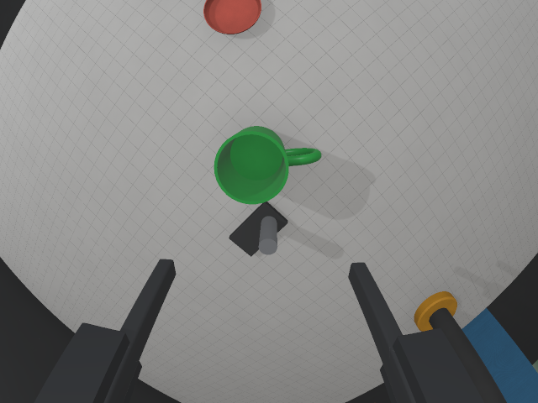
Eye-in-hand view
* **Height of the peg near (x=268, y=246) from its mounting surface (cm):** 6.2
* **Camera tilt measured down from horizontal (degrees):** 70
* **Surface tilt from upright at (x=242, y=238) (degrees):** 90
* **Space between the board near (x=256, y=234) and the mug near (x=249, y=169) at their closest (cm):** 2.5
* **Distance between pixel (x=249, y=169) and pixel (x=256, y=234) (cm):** 8.7
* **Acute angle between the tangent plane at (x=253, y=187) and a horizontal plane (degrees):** 90
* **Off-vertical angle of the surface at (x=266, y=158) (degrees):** 90
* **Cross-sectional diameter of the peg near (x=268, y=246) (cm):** 2.0
